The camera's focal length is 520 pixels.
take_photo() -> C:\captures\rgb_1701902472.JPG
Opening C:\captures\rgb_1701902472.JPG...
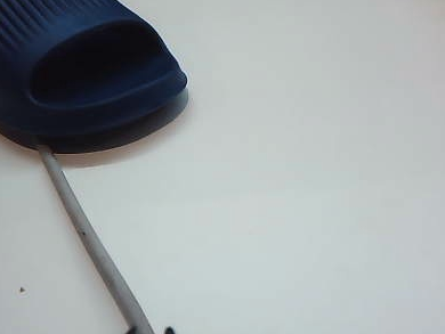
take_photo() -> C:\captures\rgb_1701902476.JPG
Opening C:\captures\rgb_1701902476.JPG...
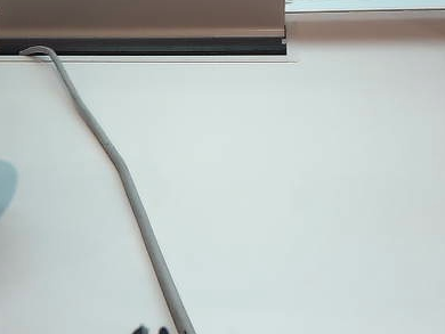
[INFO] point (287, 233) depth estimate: 32.9 centimetres
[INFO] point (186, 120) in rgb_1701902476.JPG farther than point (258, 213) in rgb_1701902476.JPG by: 10.3 centimetres
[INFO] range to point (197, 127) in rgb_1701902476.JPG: 43.7 centimetres
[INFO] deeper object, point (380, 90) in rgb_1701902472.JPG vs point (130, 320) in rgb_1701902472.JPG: point (380, 90) in rgb_1701902472.JPG
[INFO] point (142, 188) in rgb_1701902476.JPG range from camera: 36.9 centimetres
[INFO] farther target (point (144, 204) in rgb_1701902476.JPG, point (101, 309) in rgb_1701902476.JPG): point (144, 204) in rgb_1701902476.JPG
